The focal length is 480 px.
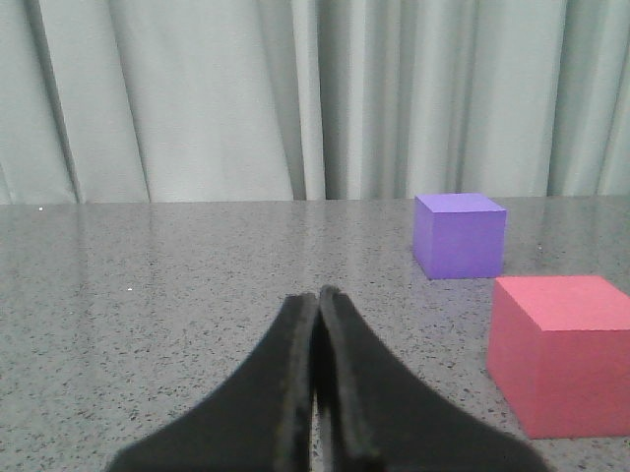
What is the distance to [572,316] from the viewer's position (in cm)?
23.0

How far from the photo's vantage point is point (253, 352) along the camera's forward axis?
8.8 cm

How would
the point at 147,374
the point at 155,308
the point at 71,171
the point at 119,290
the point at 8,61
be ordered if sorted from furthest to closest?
the point at 71,171 > the point at 8,61 > the point at 119,290 > the point at 155,308 > the point at 147,374

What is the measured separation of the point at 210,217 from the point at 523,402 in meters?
0.434

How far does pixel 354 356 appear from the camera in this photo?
85mm

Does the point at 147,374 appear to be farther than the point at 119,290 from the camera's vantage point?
No

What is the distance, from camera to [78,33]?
591 millimetres

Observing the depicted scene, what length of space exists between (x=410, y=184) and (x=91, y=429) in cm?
52.8

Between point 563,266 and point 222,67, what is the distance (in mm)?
452

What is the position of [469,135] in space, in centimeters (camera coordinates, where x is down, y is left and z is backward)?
(-11.2, -21.7, -68.6)

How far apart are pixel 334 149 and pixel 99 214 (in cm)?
31.8

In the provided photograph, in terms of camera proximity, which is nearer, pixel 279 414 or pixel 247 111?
pixel 279 414

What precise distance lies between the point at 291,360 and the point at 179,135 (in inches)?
23.80

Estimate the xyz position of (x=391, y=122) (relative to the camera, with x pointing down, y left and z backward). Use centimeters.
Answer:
(-12.8, -10.6, -67.5)

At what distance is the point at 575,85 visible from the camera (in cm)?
64.9

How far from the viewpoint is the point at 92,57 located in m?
0.601

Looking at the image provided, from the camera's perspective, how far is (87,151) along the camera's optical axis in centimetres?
64.0

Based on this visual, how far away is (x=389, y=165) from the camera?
2.277 feet

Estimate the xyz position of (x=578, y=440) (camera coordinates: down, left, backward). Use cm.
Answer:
(10.8, -12.6, -23.3)

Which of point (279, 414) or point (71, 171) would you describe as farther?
point (71, 171)

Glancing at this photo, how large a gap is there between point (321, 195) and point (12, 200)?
0.424m

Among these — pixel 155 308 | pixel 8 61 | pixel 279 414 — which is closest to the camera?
pixel 279 414

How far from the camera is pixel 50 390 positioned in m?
0.275
